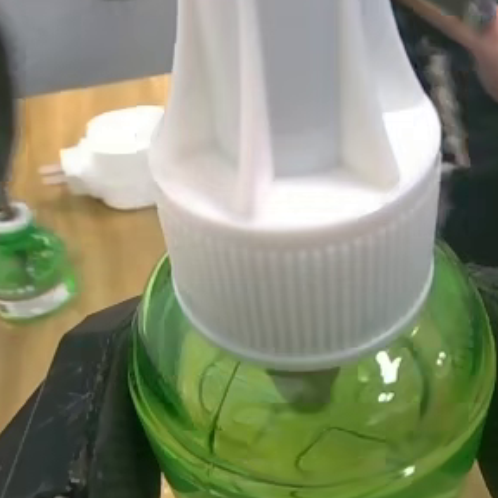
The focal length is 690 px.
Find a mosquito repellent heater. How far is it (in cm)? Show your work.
Location: (111, 159)
Endpoints: (96, 197), (103, 113)
Span in pixels = sqrt((103 - 96)^2 + (197 - 113)^2) = 84 px
True span: about 4.9 cm
Distance from the camera = focal length * true span / span in pixels = 690 * 4.9 / 84 = 40.3 cm
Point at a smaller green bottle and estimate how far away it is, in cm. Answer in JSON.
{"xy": [26, 274], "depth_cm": 31.3}
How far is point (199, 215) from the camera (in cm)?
6.1
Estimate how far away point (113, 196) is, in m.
0.388
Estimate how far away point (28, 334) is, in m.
0.331
